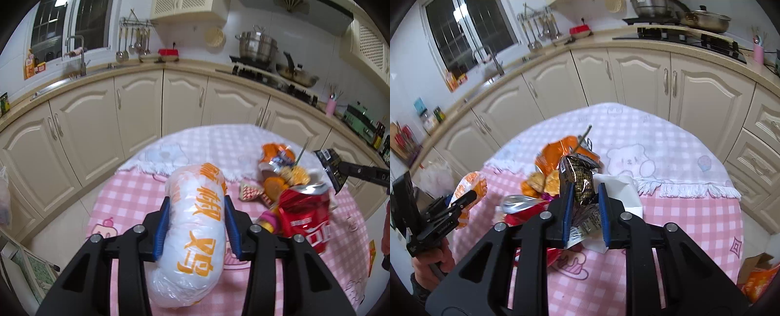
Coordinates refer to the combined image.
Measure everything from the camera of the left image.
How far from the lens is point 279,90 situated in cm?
69.3

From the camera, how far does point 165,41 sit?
4.471 ft

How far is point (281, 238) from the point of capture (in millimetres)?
67

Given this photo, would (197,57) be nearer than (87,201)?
No

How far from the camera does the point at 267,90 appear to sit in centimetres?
68.8

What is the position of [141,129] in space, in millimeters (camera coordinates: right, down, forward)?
(-446, -263, 1125)

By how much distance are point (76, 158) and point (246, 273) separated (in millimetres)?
1025

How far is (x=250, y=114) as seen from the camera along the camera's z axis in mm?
825

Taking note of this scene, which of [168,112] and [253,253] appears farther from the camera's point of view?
[168,112]

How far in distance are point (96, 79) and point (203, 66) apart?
99.6cm

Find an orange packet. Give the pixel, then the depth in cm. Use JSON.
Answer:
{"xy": [275, 153], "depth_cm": 23.6}

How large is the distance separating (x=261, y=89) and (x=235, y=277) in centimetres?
84.9

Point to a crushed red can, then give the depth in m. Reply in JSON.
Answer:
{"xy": [304, 213], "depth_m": 0.138}

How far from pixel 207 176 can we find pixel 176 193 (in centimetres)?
2.7

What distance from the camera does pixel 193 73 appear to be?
886mm

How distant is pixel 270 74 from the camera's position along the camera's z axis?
0.722 metres

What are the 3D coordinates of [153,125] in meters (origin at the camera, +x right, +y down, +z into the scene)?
(-0.367, -0.323, 1.233)

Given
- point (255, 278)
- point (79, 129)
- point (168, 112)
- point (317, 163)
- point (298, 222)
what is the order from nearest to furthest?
point (255, 278) → point (298, 222) → point (317, 163) → point (79, 129) → point (168, 112)

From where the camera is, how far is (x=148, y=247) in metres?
0.064
